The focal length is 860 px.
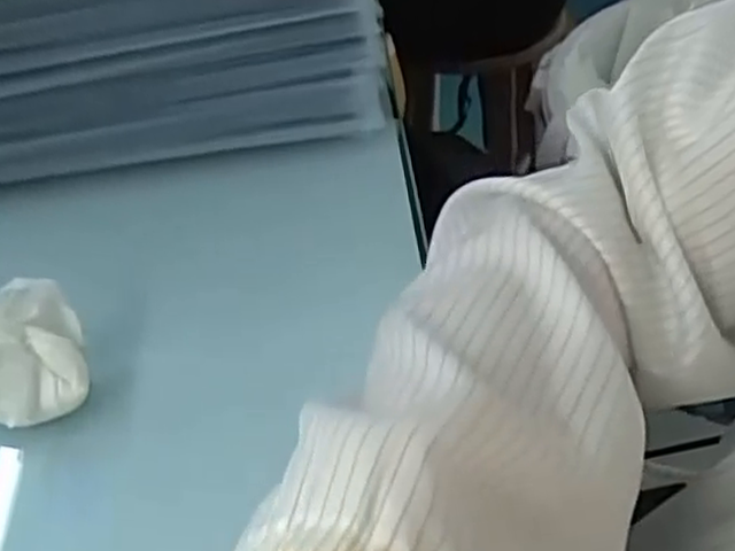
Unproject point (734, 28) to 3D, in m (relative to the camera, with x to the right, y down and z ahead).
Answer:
(0.135, -0.091, 0.326)

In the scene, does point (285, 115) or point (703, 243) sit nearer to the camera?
point (703, 243)

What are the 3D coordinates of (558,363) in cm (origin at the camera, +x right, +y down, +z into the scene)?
(6.0, 2.8, 27.6)

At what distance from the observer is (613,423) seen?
271mm

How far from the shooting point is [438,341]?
26.6 centimetres

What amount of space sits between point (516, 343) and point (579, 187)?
0.083 meters

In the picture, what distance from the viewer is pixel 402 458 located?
0.682 feet

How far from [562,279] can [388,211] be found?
247mm

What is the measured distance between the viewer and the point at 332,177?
0.505m

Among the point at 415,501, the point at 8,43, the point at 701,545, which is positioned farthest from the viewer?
the point at 8,43

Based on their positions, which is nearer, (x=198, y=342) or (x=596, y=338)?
(x=596, y=338)

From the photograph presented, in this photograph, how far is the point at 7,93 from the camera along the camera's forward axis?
428mm

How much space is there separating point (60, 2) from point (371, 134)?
0.585 feet

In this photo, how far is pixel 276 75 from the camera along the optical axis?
455 millimetres

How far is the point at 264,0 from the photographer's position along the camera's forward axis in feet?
1.398

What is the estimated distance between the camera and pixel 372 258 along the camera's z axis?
558mm

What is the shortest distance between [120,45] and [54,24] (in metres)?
0.032

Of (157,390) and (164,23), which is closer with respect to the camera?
(164,23)

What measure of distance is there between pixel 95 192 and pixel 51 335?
0.147 metres

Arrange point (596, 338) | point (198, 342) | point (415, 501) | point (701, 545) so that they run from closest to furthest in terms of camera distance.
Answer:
point (415, 501) → point (596, 338) → point (701, 545) → point (198, 342)

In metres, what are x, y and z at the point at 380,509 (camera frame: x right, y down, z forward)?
(0.003, 0.054, 0.199)

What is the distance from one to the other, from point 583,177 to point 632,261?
3.7cm

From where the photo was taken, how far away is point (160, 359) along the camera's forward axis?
0.575 meters
